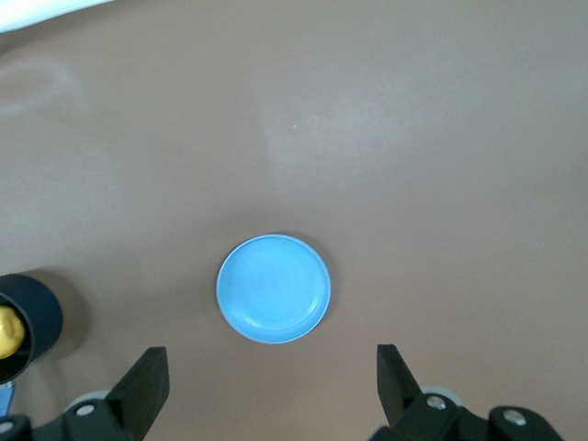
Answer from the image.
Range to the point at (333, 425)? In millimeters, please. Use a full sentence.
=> The camera sees the point at (333, 425) at a depth of 688mm.
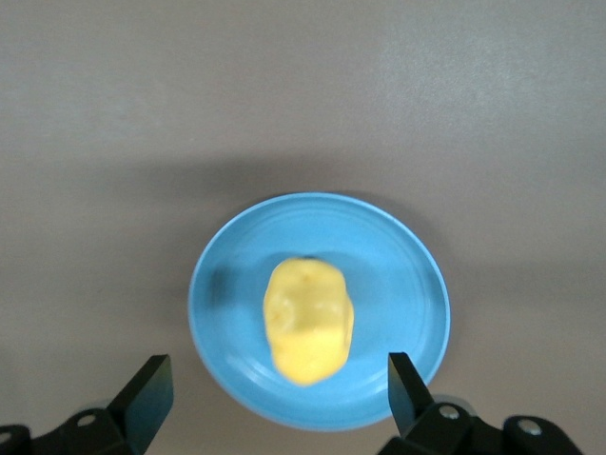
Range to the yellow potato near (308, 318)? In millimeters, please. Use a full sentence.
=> The camera sees the yellow potato near (308, 318) at a depth of 237mm.
